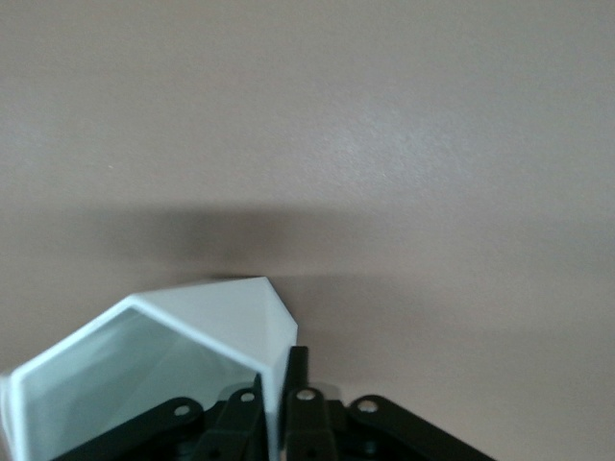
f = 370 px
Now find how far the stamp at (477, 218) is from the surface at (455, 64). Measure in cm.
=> I can't spot any stamp.
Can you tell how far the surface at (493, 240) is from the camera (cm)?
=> 18.9 cm
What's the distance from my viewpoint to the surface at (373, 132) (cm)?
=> 18.6 cm
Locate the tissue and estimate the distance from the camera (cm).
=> I can't see the tissue here.
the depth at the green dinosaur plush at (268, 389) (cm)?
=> This photo doesn't show any green dinosaur plush.
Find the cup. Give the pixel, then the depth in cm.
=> (183, 351), 17.7 cm
